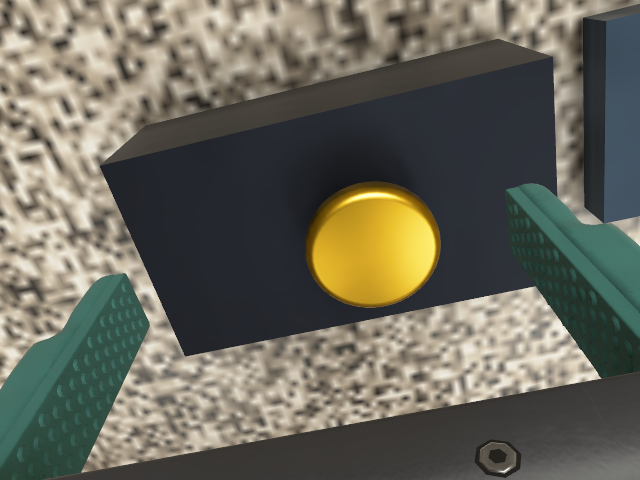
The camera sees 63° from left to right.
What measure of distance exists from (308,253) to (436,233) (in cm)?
4.8

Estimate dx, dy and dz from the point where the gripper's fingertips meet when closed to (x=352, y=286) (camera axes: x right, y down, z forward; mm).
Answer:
(14, 12, 50)

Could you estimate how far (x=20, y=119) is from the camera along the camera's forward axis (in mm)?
264

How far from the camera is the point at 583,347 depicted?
0.107 metres

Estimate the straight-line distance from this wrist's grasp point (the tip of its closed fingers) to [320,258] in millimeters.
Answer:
44

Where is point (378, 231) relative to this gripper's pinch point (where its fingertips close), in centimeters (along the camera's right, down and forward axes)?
(2.3, -0.9, 3.9)

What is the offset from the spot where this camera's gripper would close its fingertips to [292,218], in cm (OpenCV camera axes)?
(-1.1, -1.5, 6.8)

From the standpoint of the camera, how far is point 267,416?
0.358 metres

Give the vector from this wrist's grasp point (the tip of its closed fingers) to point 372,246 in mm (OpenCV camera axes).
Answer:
(21, -4, 42)

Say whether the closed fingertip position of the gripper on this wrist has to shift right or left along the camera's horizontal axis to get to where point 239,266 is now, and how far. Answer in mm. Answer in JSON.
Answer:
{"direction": "left", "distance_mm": 35}

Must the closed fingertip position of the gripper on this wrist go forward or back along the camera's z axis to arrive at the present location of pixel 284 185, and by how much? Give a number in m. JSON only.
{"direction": "forward", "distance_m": 0.061}

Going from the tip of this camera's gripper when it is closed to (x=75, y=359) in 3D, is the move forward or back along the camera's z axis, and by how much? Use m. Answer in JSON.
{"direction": "back", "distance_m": 0.033}

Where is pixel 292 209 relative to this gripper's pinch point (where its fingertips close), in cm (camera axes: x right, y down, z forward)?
(-1.1, -1.9, 6.6)

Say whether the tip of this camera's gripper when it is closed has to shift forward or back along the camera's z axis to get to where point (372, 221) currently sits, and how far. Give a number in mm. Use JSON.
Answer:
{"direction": "forward", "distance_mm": 37}

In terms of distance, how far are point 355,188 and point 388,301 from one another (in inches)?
1.91

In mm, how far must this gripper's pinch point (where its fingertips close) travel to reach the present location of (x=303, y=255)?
76

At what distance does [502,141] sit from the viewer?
0.677 feet

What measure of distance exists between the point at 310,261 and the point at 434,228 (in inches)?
1.89

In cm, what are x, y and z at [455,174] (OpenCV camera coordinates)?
(5.5, -2.7, 21.2)

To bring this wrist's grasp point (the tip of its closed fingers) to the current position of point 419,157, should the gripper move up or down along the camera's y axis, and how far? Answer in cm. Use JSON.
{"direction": "up", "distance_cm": 3.9}
